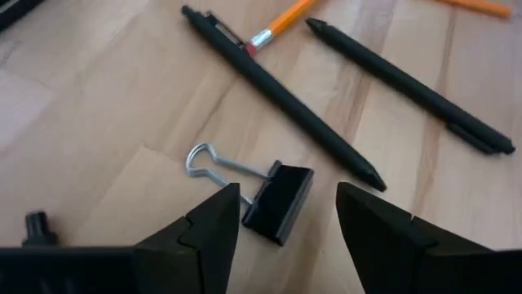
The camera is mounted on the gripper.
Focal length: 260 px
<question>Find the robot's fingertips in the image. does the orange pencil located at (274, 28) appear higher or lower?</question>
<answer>In the image, the orange pencil located at (274, 28) appears higher than the robot's fingertips.</answer>
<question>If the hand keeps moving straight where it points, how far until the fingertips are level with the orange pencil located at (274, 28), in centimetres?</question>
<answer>It's 7.2 cm.</answer>
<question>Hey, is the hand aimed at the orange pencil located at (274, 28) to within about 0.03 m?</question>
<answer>no</answer>
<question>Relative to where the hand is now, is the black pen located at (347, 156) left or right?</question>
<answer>Right, judging by the image.</answer>
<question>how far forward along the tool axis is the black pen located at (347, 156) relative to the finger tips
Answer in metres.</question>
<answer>About 0.024 m.</answer>
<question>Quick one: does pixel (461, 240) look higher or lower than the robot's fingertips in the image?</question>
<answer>In the image, pixel (461, 240) appears lower than the robot's fingertips.</answer>
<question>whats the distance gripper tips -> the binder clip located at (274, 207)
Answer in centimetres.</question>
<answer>Estimated at 1.0 cm.</answer>
